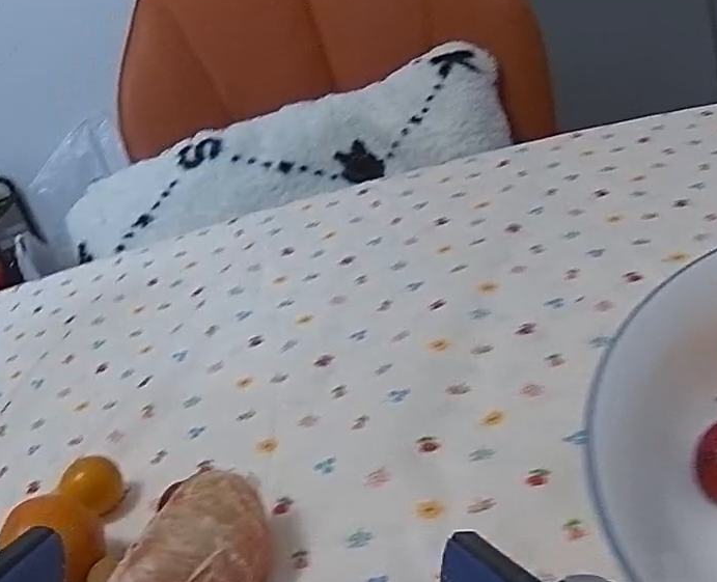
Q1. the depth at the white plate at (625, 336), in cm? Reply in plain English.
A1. Somewhere near 23.0 centimetres.

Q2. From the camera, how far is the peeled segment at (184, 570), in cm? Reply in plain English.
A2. Approximately 21.5 centimetres.

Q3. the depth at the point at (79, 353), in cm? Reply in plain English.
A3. Its depth is about 40.3 centimetres.

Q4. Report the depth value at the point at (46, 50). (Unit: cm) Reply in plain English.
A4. That's 175.3 centimetres.

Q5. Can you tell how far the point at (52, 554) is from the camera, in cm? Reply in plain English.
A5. 11.5 centimetres from the camera.

